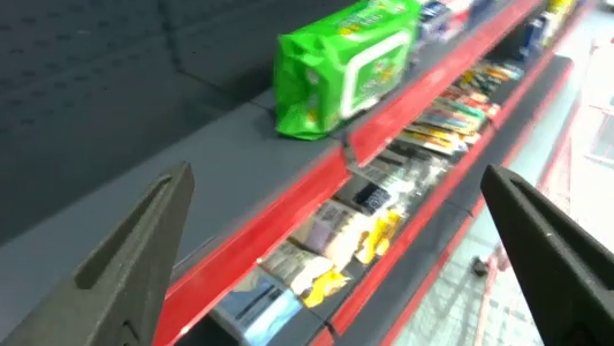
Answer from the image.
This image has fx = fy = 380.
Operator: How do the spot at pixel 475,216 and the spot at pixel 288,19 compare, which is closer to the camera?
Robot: spot at pixel 288,19
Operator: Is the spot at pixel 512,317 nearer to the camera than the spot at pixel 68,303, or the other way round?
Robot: spot at pixel 68,303
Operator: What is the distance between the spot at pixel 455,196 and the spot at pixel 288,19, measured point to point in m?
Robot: 1.02
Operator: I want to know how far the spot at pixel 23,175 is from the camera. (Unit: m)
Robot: 0.42
